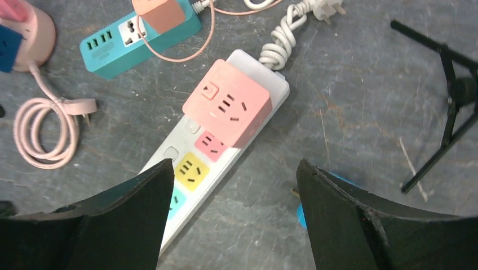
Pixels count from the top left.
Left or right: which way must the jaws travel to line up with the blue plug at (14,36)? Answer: left
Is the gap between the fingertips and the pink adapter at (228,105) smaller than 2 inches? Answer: no
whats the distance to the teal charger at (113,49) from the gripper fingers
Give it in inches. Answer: roughly 10.2 inches
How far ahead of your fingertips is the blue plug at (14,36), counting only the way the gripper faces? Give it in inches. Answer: roughly 9.3 inches
